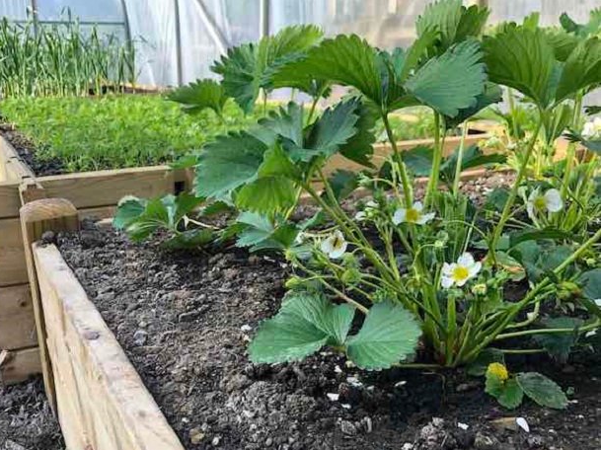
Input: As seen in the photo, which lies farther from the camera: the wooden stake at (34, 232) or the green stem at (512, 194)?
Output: The wooden stake.
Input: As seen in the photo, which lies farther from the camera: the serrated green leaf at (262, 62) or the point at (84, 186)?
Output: The point at (84, 186).
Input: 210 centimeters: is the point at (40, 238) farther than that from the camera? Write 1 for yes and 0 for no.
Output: 0
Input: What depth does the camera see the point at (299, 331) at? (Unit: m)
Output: About 0.884 meters.
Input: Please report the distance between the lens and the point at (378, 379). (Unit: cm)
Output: About 92.8 centimeters.
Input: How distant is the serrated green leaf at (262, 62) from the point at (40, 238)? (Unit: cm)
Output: About 46.9 centimeters.
